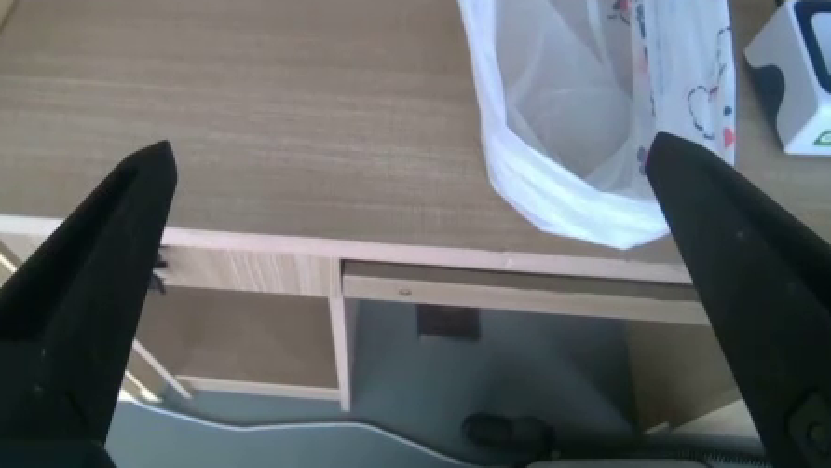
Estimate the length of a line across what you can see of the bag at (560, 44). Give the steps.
Physical size: about 16.6 cm
Endpoints: (471, 56), (728, 23)
Apparent size = sqrt((728 - 471)^2 + (56 - 23)^2) = 259 px
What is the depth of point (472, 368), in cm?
108.5
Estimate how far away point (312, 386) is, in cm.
95.5
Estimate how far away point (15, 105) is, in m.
0.495
